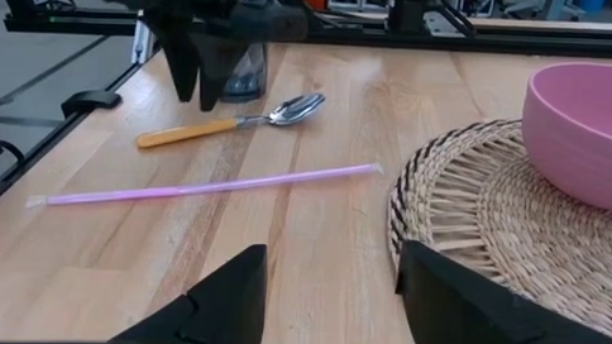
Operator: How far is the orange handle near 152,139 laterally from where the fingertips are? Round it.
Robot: left: 14 cm
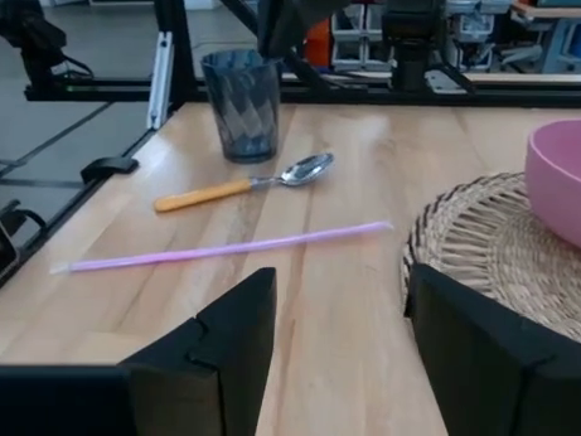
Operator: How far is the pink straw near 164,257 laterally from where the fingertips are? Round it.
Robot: left: 12 cm
